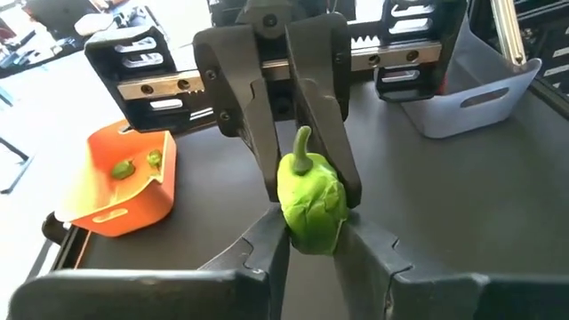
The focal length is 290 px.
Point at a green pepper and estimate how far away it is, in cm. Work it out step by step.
Pixel: (310, 197)
Edge pixels: (279, 202), (342, 183)
Span in the image = √((342 - 279)² + (202 - 183)²) = 66 px
Actual span ≈ 2.0 cm
Distance = focal length · actual span / span in the image = 290 · 2.0 / 66 = 8.8 cm
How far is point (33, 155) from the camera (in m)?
2.517
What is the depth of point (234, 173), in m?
0.457
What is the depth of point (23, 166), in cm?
242.0
